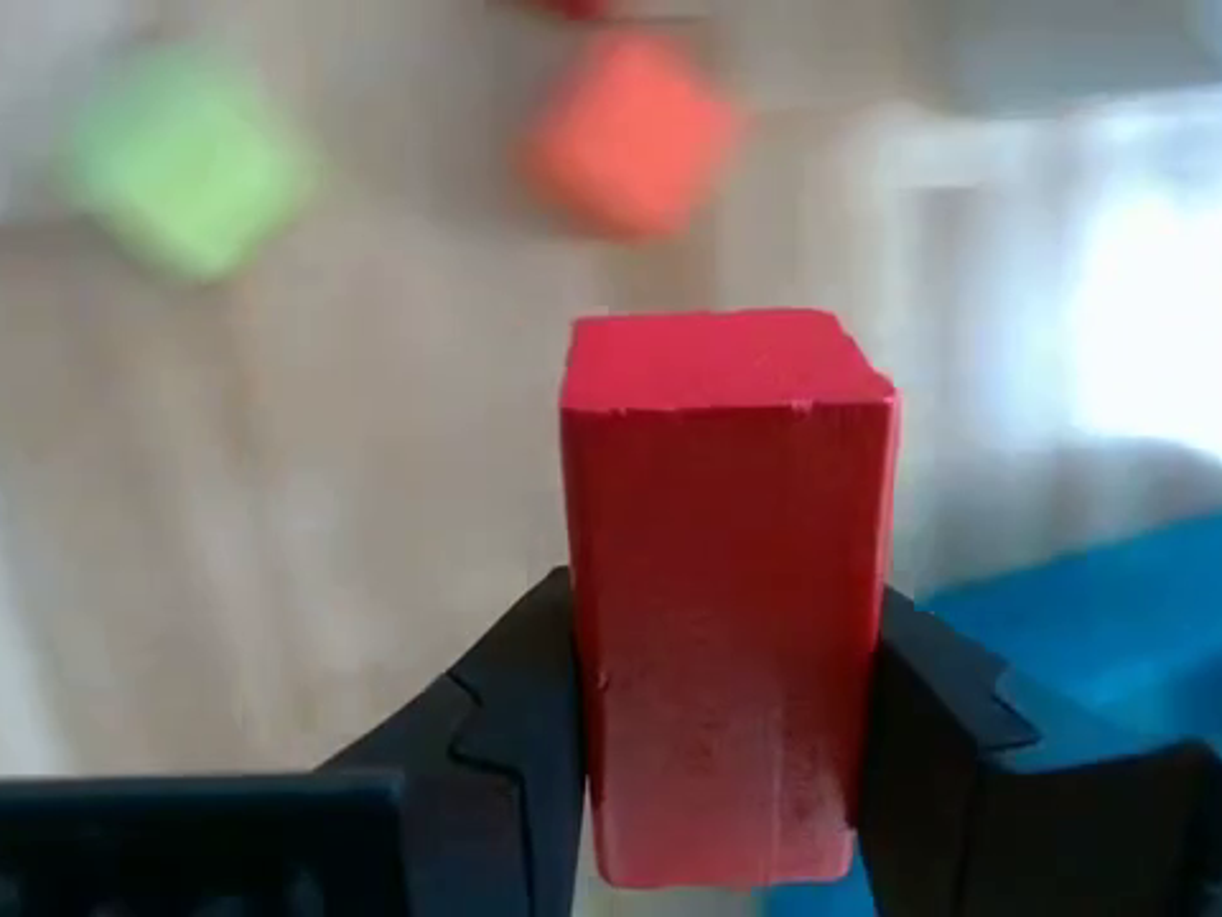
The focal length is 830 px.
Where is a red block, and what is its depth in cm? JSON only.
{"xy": [729, 408], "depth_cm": 6.7}
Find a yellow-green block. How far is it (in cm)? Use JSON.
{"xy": [192, 166], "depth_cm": 15.0}
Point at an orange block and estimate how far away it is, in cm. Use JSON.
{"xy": [627, 149], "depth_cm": 16.4}
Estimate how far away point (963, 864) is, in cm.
6.5
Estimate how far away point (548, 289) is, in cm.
19.6
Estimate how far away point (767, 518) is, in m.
0.071
